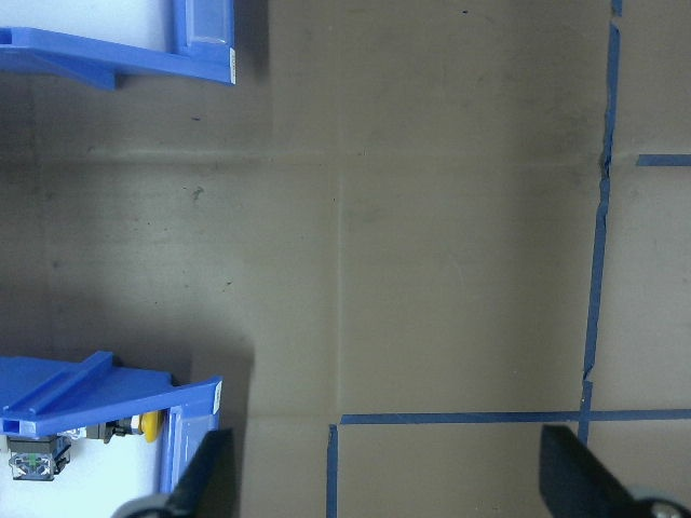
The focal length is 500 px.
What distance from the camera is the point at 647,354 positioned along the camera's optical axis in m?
0.47

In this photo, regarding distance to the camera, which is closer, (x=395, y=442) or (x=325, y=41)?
(x=325, y=41)

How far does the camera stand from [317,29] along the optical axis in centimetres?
41.4

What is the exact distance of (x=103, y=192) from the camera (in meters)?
0.43

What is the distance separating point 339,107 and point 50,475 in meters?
0.39

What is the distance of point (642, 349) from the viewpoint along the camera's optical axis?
46.8cm

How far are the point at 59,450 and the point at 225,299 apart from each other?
0.19 metres

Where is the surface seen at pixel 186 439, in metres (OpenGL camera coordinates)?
(-0.129, -0.144, -0.395)

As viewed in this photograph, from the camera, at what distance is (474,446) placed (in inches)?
18.76

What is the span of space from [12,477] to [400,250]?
15.90 inches

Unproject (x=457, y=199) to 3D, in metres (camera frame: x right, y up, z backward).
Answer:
(0.095, 0.052, -0.440)

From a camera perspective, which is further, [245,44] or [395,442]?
[395,442]

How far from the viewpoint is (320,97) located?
423mm

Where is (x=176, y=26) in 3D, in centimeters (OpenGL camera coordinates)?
(-12.9, 17.3, -37.2)

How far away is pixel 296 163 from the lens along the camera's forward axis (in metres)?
0.43

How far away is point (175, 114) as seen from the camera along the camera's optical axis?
0.42m

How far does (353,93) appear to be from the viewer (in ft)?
1.39

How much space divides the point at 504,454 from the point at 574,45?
1.235 feet

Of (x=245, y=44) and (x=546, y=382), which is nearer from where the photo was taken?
(x=245, y=44)

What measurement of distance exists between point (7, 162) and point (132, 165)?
0.10 m

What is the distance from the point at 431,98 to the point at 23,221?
367 mm
